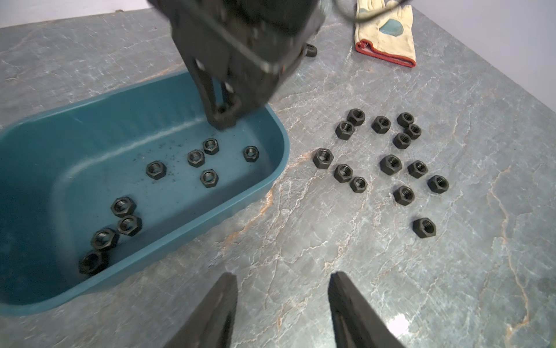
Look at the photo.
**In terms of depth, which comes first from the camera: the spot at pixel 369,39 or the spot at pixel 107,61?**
the spot at pixel 107,61

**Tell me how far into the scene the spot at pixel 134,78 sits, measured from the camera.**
11.7 inches

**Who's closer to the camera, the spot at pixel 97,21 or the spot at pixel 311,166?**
the spot at pixel 311,166

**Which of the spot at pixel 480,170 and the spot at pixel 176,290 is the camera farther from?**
the spot at pixel 480,170

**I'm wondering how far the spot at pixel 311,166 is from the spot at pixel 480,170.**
10.6 inches

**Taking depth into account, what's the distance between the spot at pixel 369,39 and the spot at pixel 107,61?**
18.7 inches

